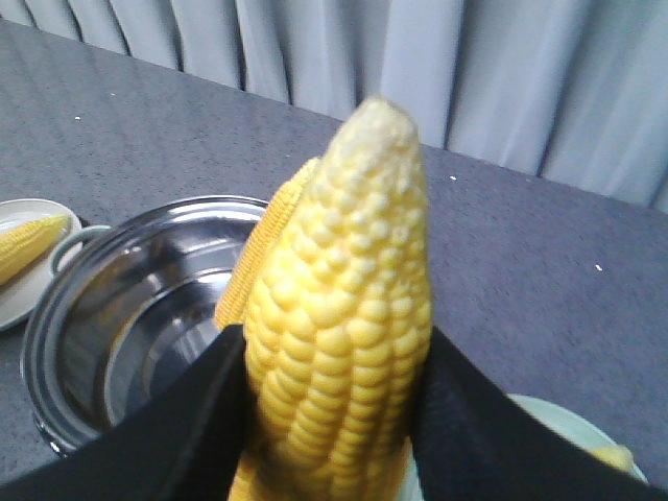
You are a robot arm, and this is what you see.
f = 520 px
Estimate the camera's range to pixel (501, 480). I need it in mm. 63 mm
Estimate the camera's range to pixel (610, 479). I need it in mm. 64 mm
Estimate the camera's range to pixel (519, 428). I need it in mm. 77 mm
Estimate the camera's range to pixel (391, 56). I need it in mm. 645 mm
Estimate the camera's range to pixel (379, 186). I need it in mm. 89 mm
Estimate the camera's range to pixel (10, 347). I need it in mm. 519 mm
